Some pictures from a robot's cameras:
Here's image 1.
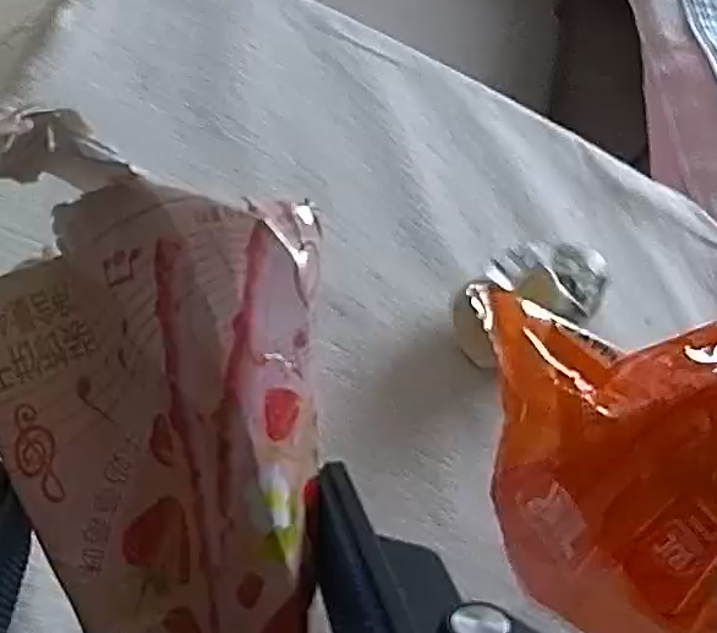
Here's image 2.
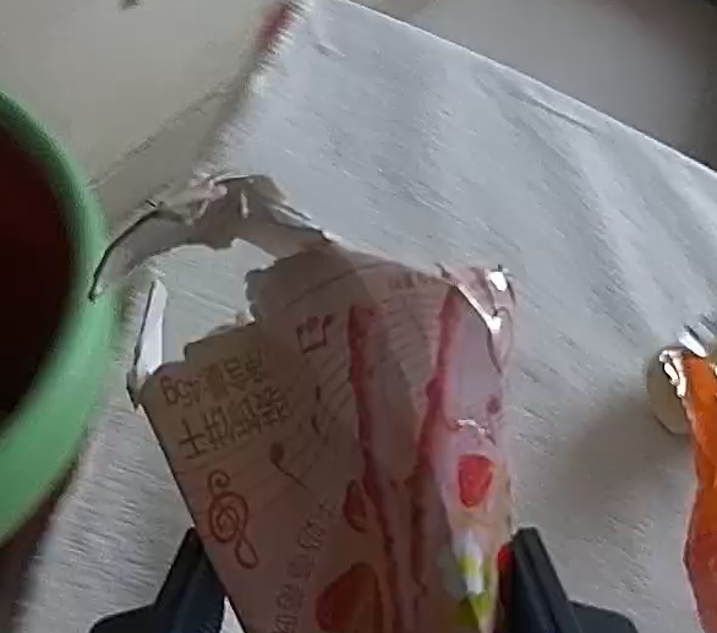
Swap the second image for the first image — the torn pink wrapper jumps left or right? Left
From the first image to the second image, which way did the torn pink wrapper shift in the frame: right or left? Right
